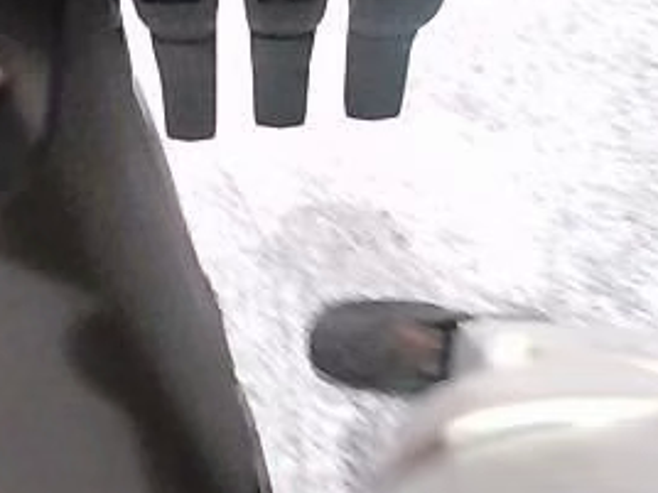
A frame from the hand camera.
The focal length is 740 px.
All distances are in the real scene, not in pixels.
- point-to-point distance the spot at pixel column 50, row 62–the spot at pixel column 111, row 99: 0.010 metres
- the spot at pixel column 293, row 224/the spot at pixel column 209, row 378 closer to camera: the spot at pixel column 209, row 378
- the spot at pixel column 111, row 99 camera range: 0.070 metres
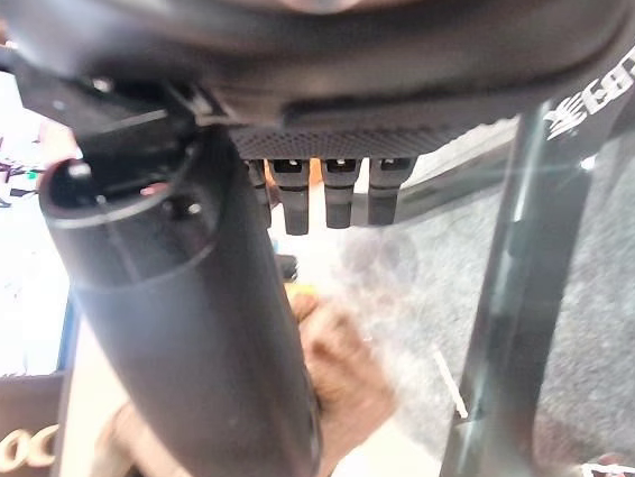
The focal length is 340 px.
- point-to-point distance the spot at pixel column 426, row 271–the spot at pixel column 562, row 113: 0.568 metres
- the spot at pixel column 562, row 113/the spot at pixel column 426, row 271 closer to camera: the spot at pixel column 562, row 113
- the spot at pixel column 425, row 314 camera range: 0.806 metres
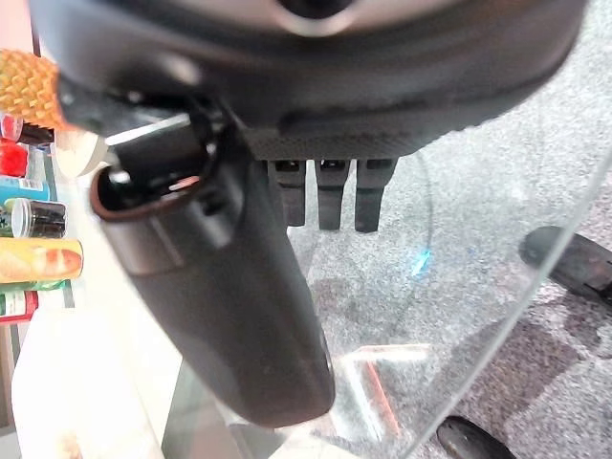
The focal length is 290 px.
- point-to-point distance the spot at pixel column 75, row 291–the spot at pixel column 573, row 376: 0.804 metres
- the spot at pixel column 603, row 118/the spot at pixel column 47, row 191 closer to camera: the spot at pixel column 603, row 118
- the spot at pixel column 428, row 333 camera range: 0.527 metres
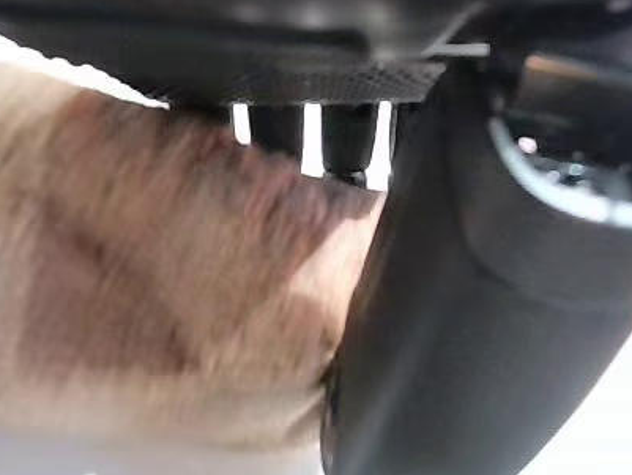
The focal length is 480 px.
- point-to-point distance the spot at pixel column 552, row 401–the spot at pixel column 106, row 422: 0.086 metres
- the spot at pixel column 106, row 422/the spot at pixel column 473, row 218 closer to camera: the spot at pixel column 473, row 218
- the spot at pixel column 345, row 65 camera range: 0.064 metres
